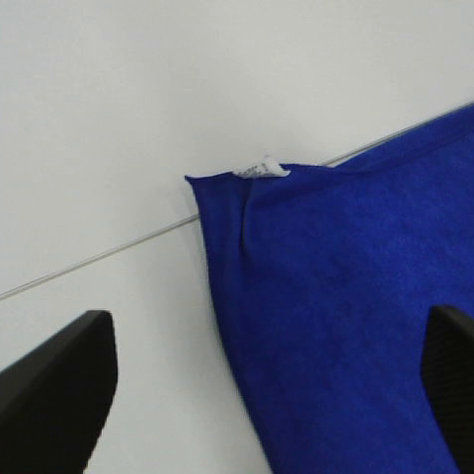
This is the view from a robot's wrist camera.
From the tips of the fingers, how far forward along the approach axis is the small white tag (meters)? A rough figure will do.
0.23
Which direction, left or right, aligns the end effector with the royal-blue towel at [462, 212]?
right
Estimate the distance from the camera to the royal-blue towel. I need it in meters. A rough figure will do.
0.37
